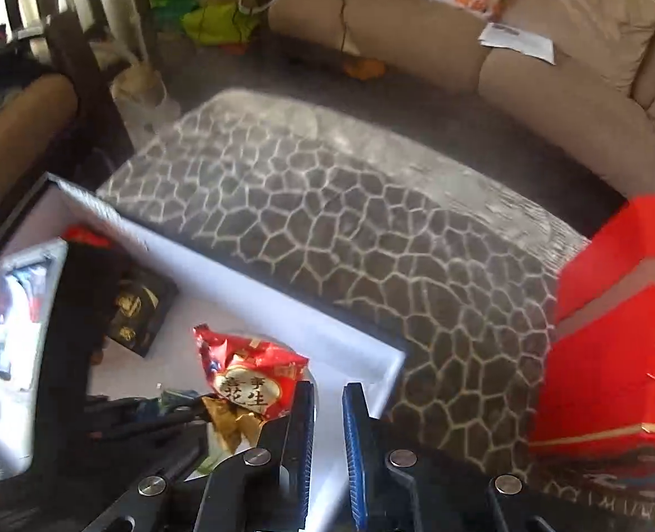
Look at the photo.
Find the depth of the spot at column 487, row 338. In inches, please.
11.6 in

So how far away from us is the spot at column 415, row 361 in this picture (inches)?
11.1 in

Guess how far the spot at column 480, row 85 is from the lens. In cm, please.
73.9 cm

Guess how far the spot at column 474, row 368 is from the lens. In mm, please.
279 mm

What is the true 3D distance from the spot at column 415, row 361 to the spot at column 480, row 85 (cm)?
78.8 cm

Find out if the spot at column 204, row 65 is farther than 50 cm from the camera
yes

